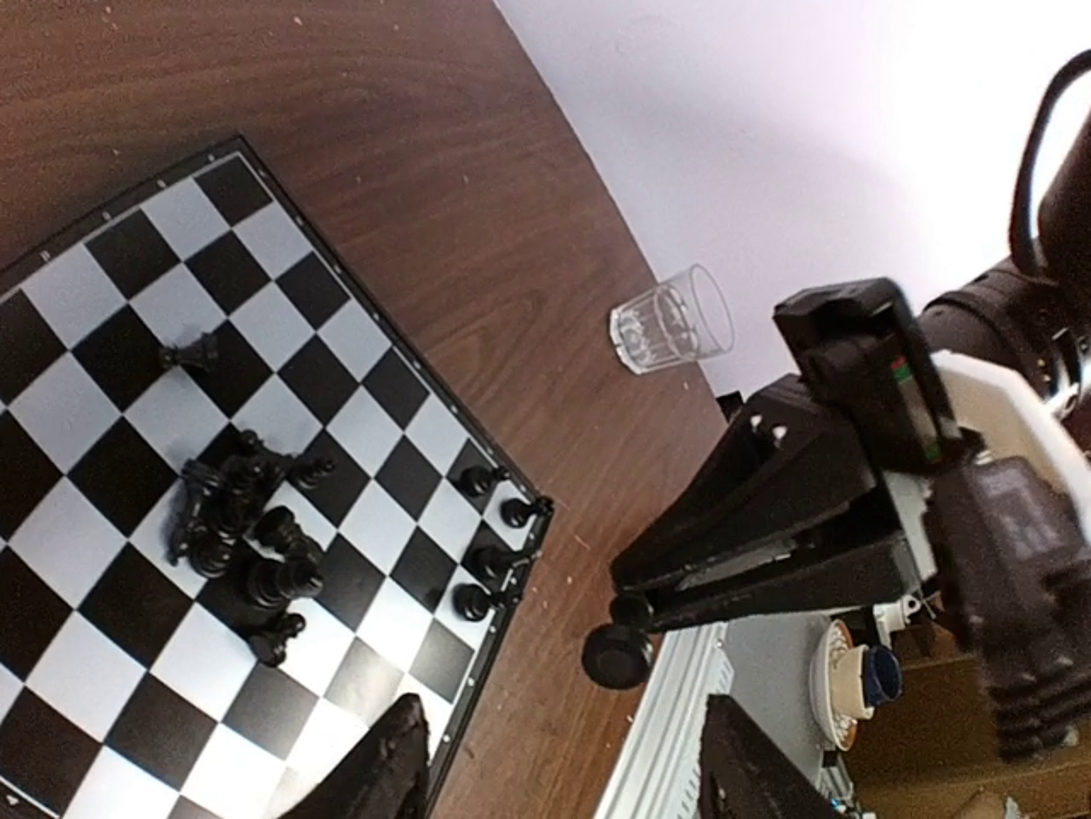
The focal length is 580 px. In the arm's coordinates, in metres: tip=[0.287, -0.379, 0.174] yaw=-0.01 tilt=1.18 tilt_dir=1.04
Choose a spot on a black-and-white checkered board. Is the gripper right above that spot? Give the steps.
Black-and-white checkered board: pixel (142, 712)
Where the gripper would land: (567, 724)
Gap right in the picture ≈ -0.042 m
Gap up in the picture ≈ -0.015 m, after correcting for the viewing angle (in raw pixels, the point is above the landing spot)
Picture right, in the arm's axes = (cos(yaw), sin(yaw)) = (cos(-0.01), sin(-0.01)) = (1.000, -0.010)
Picture up, in the arm's axes = (-sin(yaw), cos(yaw)) = (0.010, 1.000)
Move = gap right · picture right + gap up · picture up = -0.042 · (1.000, -0.010) + (-0.015) · (0.010, 1.000) = (-0.042, -0.015) m
New position = tip + move = (0.287, -0.379) + (-0.042, -0.015) = (0.245, -0.394) m
Distance to move = √((-0.042)² + (-0.015)²) = 0.045 m
Lined up (within 0.02 m)? 0.045 ≥ 0.02, so no
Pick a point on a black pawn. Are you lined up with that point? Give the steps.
Black pawn: pixel (517, 512)
Where the gripper would land: (567, 724)
Gap right in the picture ≈ 0.129 m, after correcting for the viewing angle (in raw pixels, the point is left of the landing spot)
Gap up in the picture ≈ 0.110 m
Picture right, in the arm's axes = (cos(yaw), sin(yaw)) = (cos(-0.01), sin(-0.01)) = (1.000, -0.010)
Picture up, in the arm's axes = (-sin(yaw), cos(yaw)) = (0.010, 1.000)
Move = gap right · picture right + gap up · picture up = 0.129 · (1.000, -0.010) + 0.110 · (0.010, 1.000) = (0.130, 0.109) m
New position = tip + move = (0.287, -0.379) + (0.130, 0.109) = (0.417, -0.270) m
Distance to move = √(0.130² + 0.109²) = 0.170 m
Lined up (within 0.02 m)? 0.170 ≥ 0.02, so no
